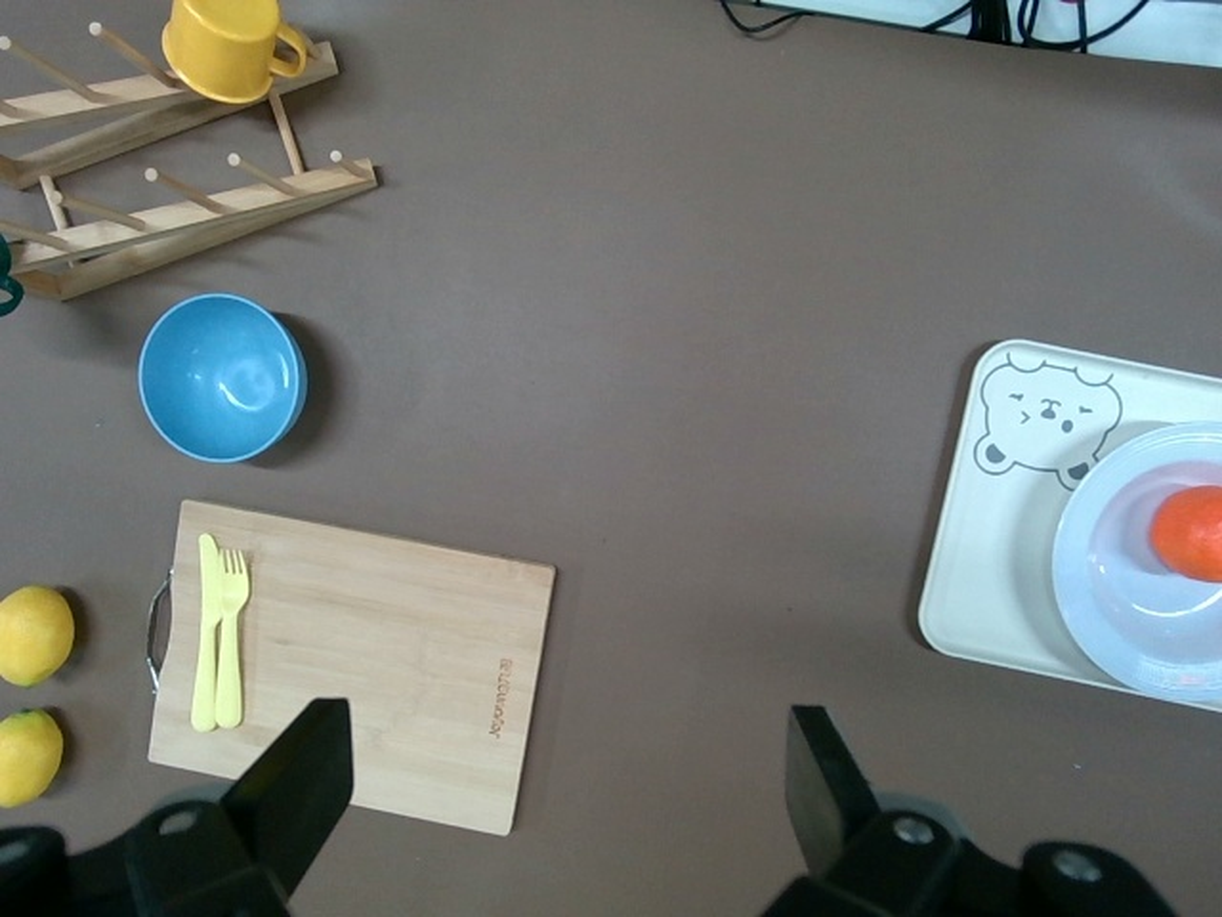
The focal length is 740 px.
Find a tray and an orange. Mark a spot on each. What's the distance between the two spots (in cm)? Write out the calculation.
Tray: at (1051, 409), depth ≈ 60.6 cm
Orange: at (1186, 530), depth ≈ 55.7 cm
Difference in the image plane ≈ 12.1 cm
Depth difference = 60.6 - 55.7 = 4.9 cm
Distance = √(difference in the image plane² + depth difference²) = √(12.1² + 4.9²) = 13.1 cm
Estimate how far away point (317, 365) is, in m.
0.639
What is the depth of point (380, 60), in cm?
62.4
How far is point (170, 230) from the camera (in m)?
0.585
